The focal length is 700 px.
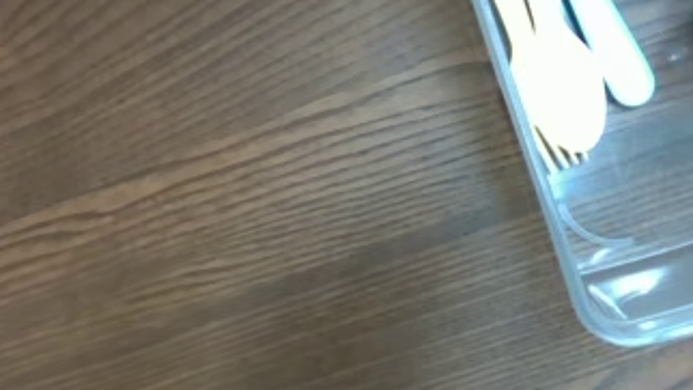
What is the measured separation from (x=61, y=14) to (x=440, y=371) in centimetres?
24.8

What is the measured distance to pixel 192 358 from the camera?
0.34 m

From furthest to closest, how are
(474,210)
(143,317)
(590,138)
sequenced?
(143,317)
(474,210)
(590,138)

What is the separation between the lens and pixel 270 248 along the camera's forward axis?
1.105 feet

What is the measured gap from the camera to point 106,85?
13.78 inches

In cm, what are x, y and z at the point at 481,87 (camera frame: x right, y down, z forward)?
(6.3, -5.0, 32.3)

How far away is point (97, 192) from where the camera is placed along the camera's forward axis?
350 mm

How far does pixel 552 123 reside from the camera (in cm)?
30.2

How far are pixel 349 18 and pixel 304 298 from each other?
13.3 cm

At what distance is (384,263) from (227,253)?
7.5cm

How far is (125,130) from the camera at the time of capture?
0.35 m

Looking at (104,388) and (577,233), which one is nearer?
(577,233)

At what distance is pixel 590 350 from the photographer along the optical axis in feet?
1.03

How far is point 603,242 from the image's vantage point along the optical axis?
1.028 ft

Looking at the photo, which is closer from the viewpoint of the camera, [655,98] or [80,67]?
[655,98]

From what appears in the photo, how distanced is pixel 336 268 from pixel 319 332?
0.03m

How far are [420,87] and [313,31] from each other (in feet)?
0.19

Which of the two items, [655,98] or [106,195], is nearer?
[655,98]

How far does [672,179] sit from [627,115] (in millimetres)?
37

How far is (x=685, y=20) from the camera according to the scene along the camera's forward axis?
310mm

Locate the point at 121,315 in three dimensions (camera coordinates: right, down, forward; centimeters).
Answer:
(-10.7, 5.8, 34.7)

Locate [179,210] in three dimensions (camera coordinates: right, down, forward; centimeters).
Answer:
(-7.8, 0.8, 34.4)

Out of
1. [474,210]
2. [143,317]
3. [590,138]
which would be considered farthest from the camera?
[143,317]
